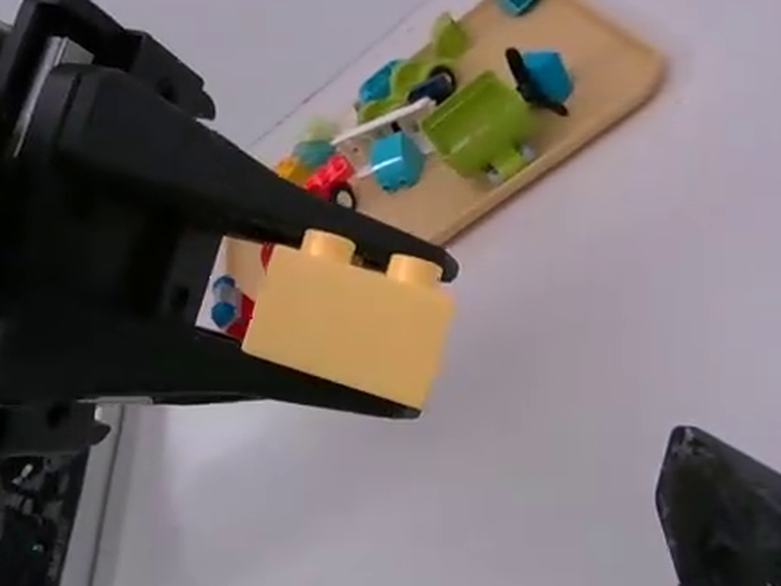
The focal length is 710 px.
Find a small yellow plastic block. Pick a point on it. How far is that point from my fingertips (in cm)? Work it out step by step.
Where the fingertips would meet: at (331, 470), depth ≈ 9.5 cm
Small yellow plastic block: at (350, 325), depth ≈ 12.0 cm
Ahead = object depth - fingertip depth = 12.0 - 9.5 = 2.5 cm
Right of the fingertips ≈ 0.3 cm
Down from the fingertips ≈ -1.6 cm
Straight-line distance = √(ahead² + right² + down²) = √(2.5² + 0.3² + (-1.6)²) = 3.0 cm
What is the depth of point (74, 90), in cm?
14.2
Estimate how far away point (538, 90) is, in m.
0.481
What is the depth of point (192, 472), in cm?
49.7
